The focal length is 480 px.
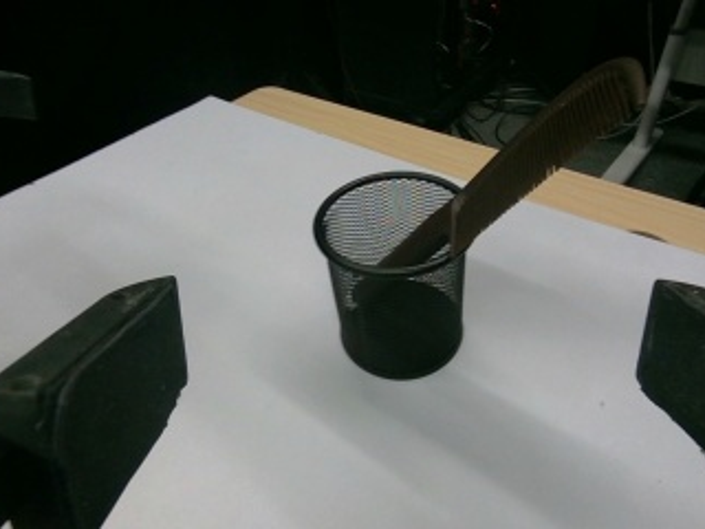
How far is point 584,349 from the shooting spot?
300mm

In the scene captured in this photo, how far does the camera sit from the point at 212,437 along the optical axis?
285 millimetres

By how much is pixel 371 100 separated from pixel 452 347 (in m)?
1.61

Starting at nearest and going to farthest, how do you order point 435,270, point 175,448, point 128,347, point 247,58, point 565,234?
point 128,347 < point 435,270 < point 175,448 < point 565,234 < point 247,58

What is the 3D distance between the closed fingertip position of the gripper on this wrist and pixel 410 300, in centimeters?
14.0

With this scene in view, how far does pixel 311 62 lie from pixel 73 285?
1358 millimetres

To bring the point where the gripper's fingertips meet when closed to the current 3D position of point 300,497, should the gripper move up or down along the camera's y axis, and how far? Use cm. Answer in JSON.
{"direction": "down", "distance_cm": 11.7}

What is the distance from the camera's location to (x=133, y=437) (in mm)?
72

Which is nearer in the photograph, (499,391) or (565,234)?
(499,391)

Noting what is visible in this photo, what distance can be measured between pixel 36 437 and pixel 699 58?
1726 millimetres

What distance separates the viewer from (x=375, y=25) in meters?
1.58

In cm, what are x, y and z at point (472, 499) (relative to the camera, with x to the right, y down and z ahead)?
(6.2, 12.1, 24.4)

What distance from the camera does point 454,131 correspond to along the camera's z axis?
69.66 inches

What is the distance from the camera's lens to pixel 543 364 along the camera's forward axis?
0.971 feet

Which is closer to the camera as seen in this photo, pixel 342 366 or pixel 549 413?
pixel 549 413

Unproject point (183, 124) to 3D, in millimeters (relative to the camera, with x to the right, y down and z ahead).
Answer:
(-206, -172, 592)

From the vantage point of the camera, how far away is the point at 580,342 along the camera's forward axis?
0.30 meters

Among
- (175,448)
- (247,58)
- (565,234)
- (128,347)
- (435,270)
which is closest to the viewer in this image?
(128,347)

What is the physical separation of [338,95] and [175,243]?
4.595 ft

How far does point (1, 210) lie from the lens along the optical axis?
1.597ft

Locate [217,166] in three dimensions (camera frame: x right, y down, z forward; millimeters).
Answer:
(-144, -104, 513)

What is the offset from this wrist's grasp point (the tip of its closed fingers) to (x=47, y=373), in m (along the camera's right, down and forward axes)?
(-0.049, 0.007, -0.054)

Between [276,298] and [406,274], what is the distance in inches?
6.22

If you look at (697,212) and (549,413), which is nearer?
(549,413)

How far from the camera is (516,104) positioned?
187.3 centimetres

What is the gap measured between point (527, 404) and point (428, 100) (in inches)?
62.41

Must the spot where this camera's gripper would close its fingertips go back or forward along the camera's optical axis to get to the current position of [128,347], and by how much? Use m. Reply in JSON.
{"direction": "back", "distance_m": 0.042}
